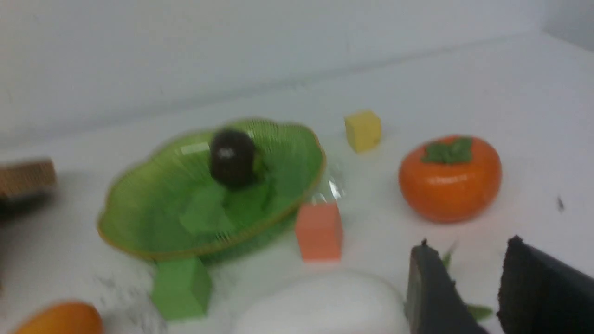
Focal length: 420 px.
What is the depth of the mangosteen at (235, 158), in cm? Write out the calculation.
Actual size ~ 6.8 cm
Opposite edges: (235, 130), (235, 189)
Size in the image = 189 - 130 = 59 px
Depth = focal length * actual size / size in the image = 420 * 6.8 / 59 = 48.4 cm
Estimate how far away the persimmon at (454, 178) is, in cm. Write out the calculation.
Actual size ~ 8.6 cm
Opposite edges: (401, 191), (501, 167)
Size in the image = sqrt((501 - 401)**2 + (191 - 167)**2) = 103 px
Depth = focal length * actual size / size in the image = 420 * 8.6 / 103 = 35.1 cm
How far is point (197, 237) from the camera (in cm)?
44.2
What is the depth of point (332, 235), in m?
0.365
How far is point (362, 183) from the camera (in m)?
0.466
